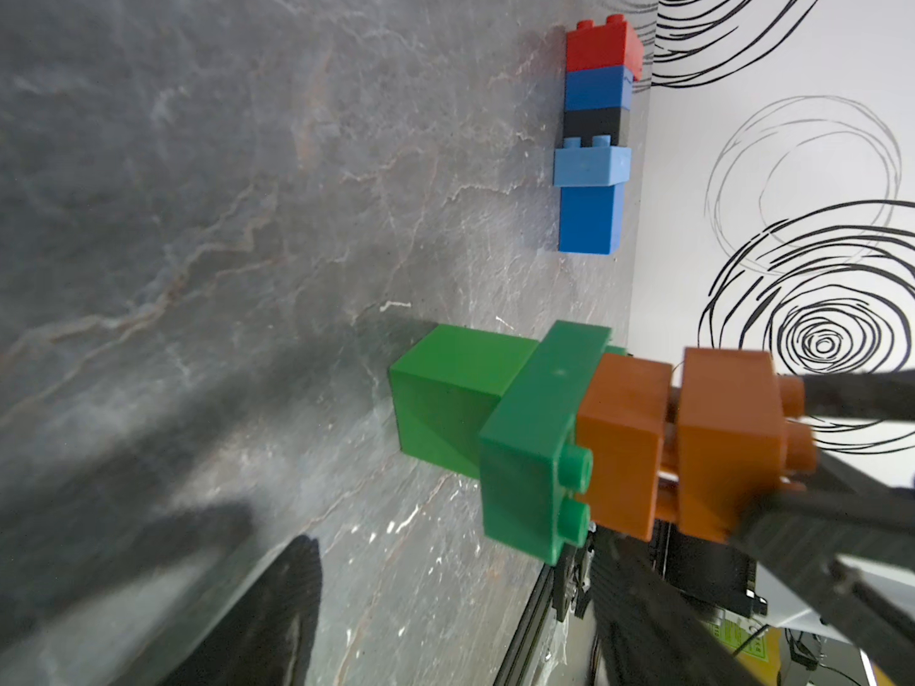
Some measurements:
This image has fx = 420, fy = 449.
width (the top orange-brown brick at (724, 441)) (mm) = 27
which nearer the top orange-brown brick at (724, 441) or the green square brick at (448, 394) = top orange-brown brick
